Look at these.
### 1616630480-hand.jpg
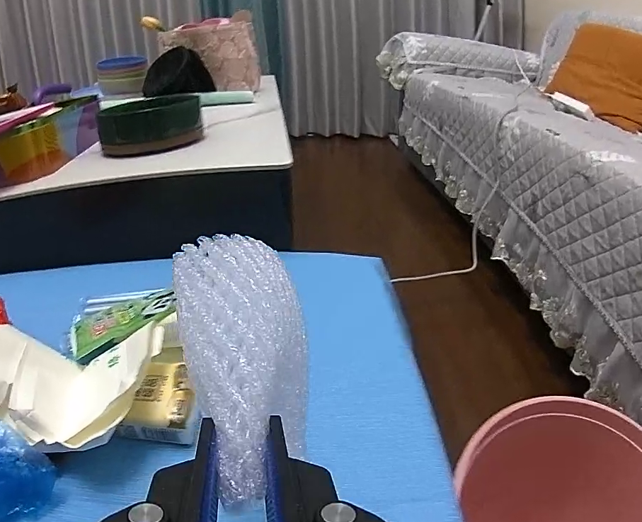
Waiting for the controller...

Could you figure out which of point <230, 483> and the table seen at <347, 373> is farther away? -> The table seen at <347, 373> is more distant.
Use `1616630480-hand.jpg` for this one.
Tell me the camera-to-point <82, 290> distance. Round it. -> 16 inches, roughly.
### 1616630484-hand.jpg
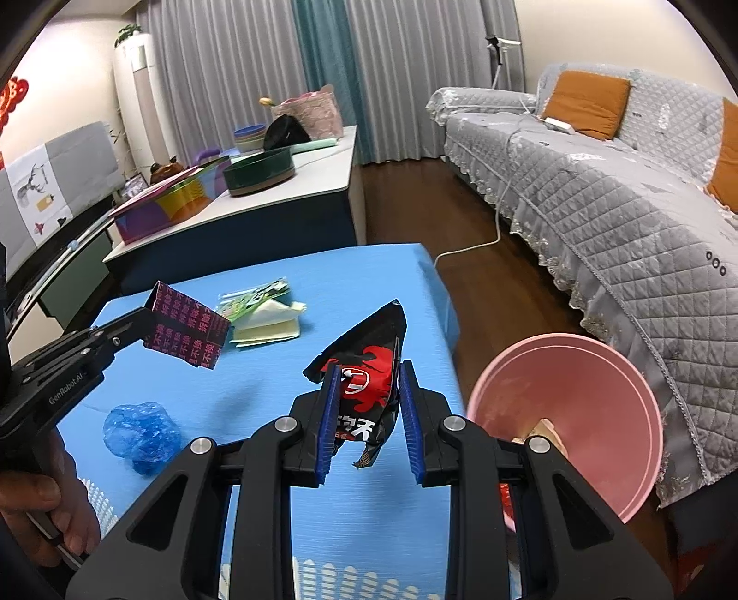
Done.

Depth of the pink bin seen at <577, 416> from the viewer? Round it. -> Close to 12 inches.
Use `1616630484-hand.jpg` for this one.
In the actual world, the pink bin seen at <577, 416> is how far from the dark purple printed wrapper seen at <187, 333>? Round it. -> I get 19 inches.
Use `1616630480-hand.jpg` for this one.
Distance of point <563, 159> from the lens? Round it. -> Somewhere near 28 inches.
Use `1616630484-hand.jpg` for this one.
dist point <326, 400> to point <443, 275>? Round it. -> About 33 inches.
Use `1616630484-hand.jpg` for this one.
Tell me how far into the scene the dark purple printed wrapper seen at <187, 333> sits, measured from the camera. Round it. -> I'd estimate 7 inches.
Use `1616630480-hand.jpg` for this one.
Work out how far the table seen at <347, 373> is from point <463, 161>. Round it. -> It's about 40 inches.
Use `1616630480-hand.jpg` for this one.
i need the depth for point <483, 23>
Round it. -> That's 74 inches.
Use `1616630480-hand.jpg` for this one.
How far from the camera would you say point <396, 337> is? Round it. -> Point <396, 337> sits about 14 inches away.
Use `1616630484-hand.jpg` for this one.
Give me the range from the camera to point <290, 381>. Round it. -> That's 11 inches.
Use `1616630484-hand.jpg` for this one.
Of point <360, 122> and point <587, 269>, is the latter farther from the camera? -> No.
